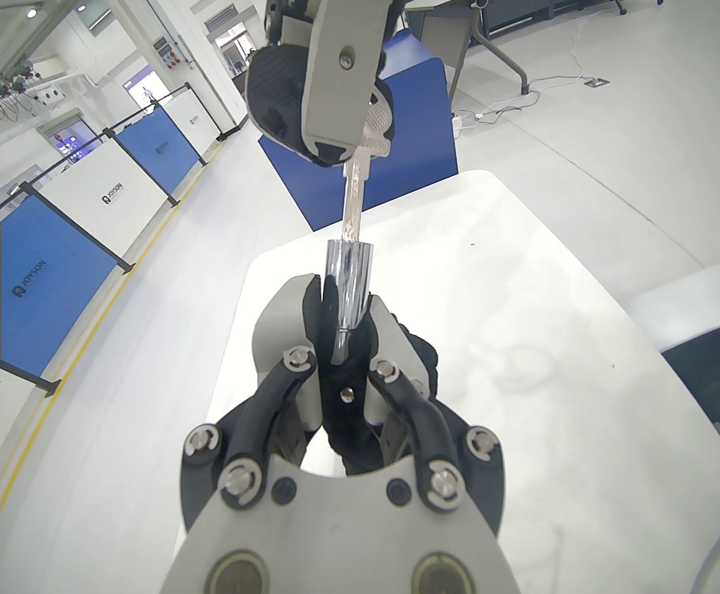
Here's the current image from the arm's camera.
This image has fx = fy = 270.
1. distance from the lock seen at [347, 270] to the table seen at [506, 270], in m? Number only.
0.37
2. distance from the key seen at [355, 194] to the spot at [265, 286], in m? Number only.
0.53
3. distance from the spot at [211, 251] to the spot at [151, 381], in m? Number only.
1.20
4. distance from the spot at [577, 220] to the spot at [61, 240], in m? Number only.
3.96
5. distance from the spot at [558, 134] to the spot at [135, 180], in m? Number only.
4.43
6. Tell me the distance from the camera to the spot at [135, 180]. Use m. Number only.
3.35
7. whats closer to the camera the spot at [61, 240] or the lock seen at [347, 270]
lock seen at [347, 270]
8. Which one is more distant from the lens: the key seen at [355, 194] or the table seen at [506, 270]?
table
